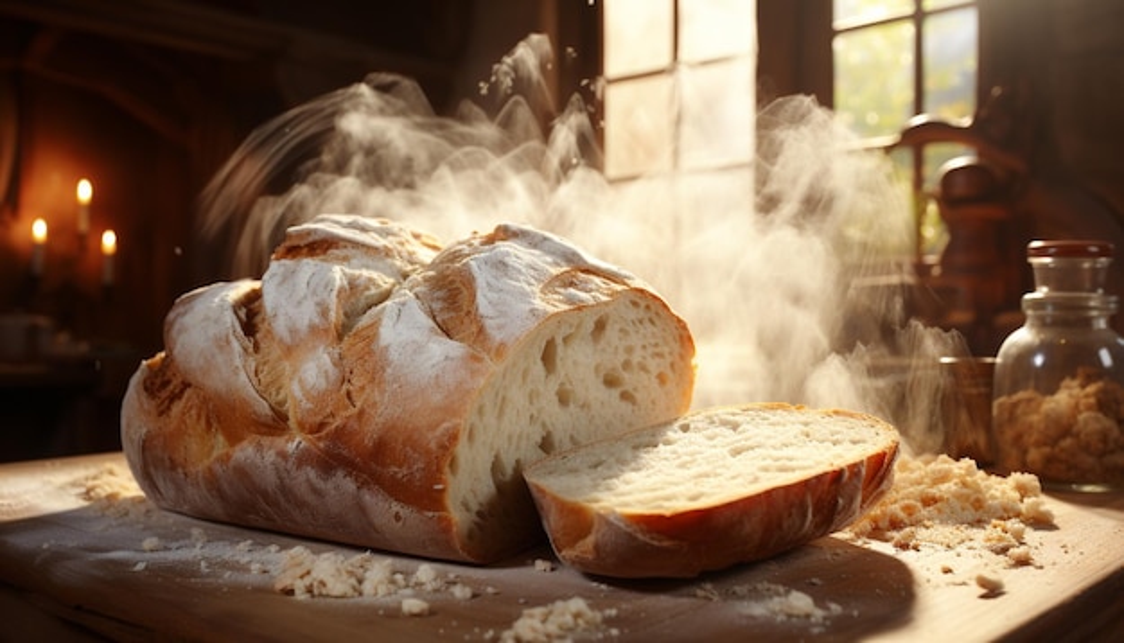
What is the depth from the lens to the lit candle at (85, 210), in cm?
235.9
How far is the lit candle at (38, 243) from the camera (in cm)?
225.3
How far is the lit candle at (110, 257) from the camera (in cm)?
217.3
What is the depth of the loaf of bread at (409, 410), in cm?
83.8
